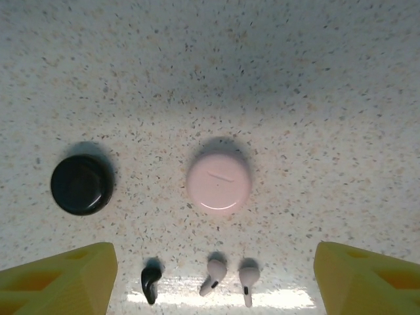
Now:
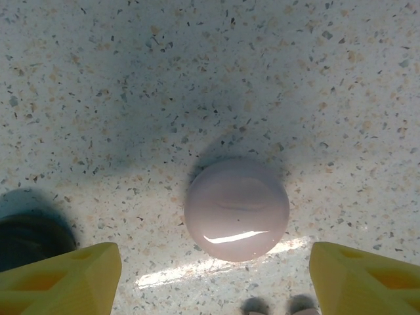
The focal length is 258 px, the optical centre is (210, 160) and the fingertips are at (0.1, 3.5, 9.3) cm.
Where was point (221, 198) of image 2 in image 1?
[210, 169]
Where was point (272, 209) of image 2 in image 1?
[239, 184]
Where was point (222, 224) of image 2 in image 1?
[207, 185]
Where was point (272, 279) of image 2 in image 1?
[233, 241]
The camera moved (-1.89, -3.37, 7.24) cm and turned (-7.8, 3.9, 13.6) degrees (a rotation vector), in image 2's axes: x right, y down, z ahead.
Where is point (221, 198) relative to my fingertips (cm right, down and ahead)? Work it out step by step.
Match in image 1: (210, 169)
Lens distortion: small
With the camera's turn undone = (210, 169) rotated by (7.8, -3.9, -13.6) degrees = (190, 136)
Disparity in y = 136 - 198 = -62 px
Pixels from centre = 136 - 160 = -24 px
Depth = (focal length * move down - pixels from centre * move ahead) / disparity = (258 * (-3.37) - (-24) * 7.24) / (-62) = (-869.46 - (-173.76)) / (-62) = -695.7 / (-62) = 11.2 cm
Right of the camera = (x - centre x) * depth / focal length = (221 - 210) * 11.2 / 258 = 0.5 cm
Down from the camera = (y - centre y) * depth / focal length = (198 - 160) * 11.2 / 258 = 1.6 cm
Offset = (right, down, depth) - fingertips = (0.5, 1.6, 11.2) - (0.1, 3.5, 9.3) = (0.4, -1.9, 1.9) cm
Would the fingertips close on that exact spot? no
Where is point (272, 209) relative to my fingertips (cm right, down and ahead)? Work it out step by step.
Match in image 1: (239, 184)
Lens distortion: small
With the camera's turn undone = (239, 184) rotated by (7.8, -3.9, -13.6) degrees = (222, 144)
Disparity in y = 144 - 209 = -65 px
Pixels from centre = 144 - 160 = -16 px
Depth = (focal length * move down - pixels from centre * move ahead) / disparity = (258 * (-3.37) - (-16) * 7.24) / (-65) = (-869.46 - (-115.84)) / (-65) = -753.62 / (-65) = 11.6 cm
Right of the camera = (x - centre x) * depth / focal length = (272 - 210) * 11.6 / 258 = 2.8 cm
Down from the camera = (y - centre y) * depth / focal length = (209 - 160) * 11.6 / 258 = 2.2 cm
Offset = (right, down, depth) - fingertips = (2.8, 2.2, 11.6) - (0.1, 3.5, 9.3) = (2.7, -1.3, 2.3) cm
Would the fingertips close on that exact spot? no
